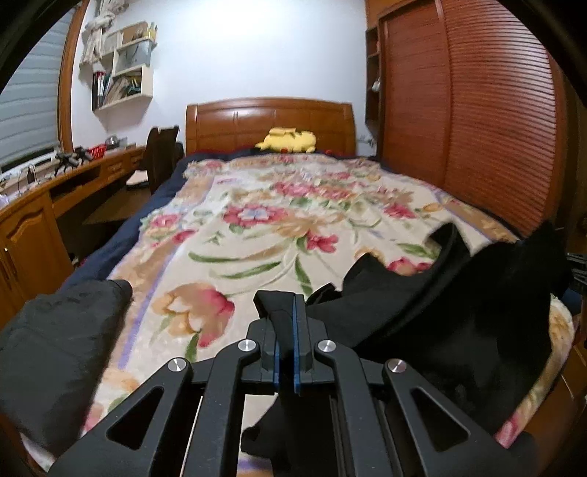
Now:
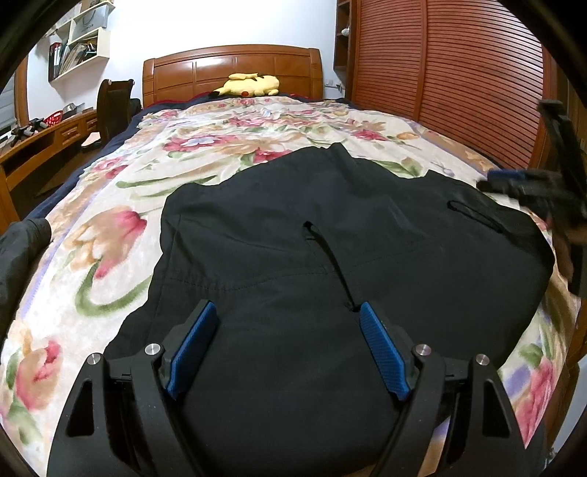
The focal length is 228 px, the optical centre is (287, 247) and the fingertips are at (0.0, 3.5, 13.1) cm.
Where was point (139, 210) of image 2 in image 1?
[223, 291]
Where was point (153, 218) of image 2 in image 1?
[239, 301]
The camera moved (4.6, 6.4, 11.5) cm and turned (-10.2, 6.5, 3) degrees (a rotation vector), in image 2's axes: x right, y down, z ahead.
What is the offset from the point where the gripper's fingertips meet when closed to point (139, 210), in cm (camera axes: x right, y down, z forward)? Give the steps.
Match in image 1: (223, 291)
Lens distortion: too large to triangulate
Depth by eye ≈ 25.2 cm
Right of the camera ≈ -19.4 cm
Down from the camera ≈ -4.9 cm
From the fingertips = (right, down, depth) - fingertips = (-19.4, -4.9, 25.2) - (0.0, 3.5, 13.1) = (-19.4, -8.4, 12.1) cm
Between the fingers? no
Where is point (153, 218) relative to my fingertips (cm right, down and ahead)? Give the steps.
Match in image 1: (239, 301)
Lens distortion: too large to triangulate
Depth by eye ≈ 23.9 cm
Right of the camera ≈ -16.2 cm
Down from the camera ≈ -3.6 cm
From the fingertips = (right, down, depth) - fingertips = (-16.2, -3.6, 23.9) - (0.0, 3.5, 13.1) = (-16.2, -7.1, 10.8) cm
Between the fingers? no
